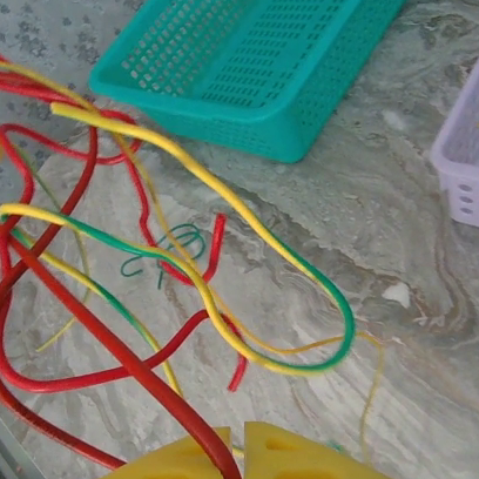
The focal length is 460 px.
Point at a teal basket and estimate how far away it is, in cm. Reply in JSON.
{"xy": [247, 73], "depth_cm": 54.2}
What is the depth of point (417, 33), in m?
0.464
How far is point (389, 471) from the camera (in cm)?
29.9
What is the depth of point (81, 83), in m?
0.705
